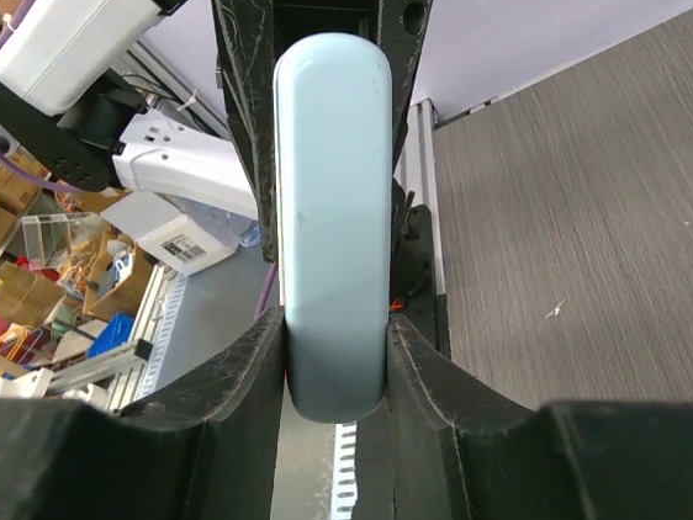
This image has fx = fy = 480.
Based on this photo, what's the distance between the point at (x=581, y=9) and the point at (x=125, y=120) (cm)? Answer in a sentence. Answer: The point at (x=581, y=9) and the point at (x=125, y=120) sit about 54.7 centimetres from each other.
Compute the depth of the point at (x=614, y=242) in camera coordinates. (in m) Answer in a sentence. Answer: The point at (x=614, y=242) is at a depth of 0.422 metres.
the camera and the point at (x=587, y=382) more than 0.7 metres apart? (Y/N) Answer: N
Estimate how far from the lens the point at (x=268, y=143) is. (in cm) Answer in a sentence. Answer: The z-distance from the camera to the point at (x=268, y=143) is 15.7 centimetres.
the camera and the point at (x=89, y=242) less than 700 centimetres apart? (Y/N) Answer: Y
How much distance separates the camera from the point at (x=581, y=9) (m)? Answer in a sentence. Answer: The camera is separated from the point at (x=581, y=9) by 0.592 metres.
